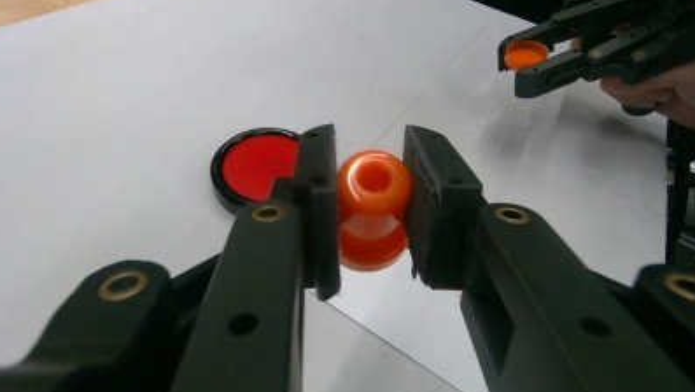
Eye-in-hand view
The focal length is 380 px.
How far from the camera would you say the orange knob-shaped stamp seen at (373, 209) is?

About 91 mm

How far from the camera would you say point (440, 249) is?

About 82 mm

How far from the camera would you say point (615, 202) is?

About 275 mm

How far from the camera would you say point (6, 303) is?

About 165 mm

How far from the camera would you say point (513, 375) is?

About 60 mm

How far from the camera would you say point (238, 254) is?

About 62 mm

